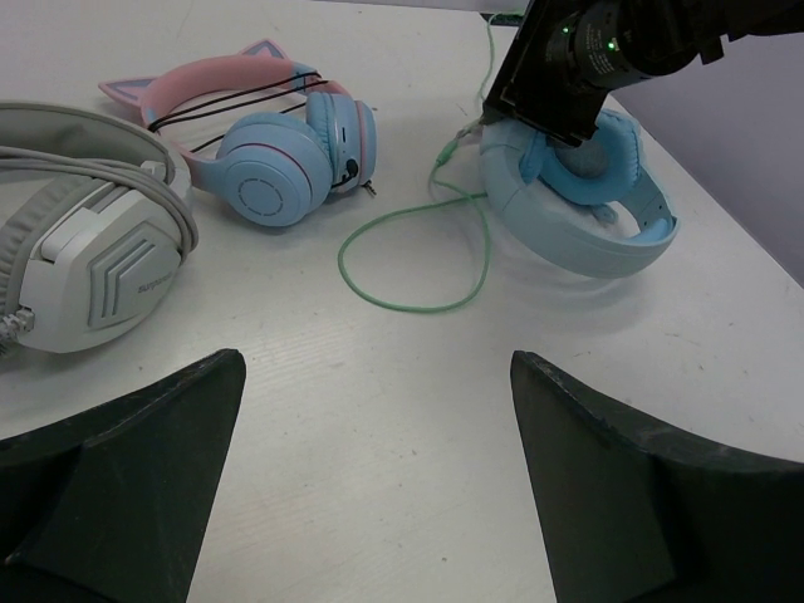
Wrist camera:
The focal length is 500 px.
how far left-right is the grey-white headphones relative to the hand
[A] 0.14 metres left [B] 0.14 metres right
Answer: A
What is the projected distance from the fingertips to the grey-white headphones along the approach direction?
[A] 0.06 metres [B] 0.03 metres [C] 0.04 metres [D] 0.09 metres
Answer: D
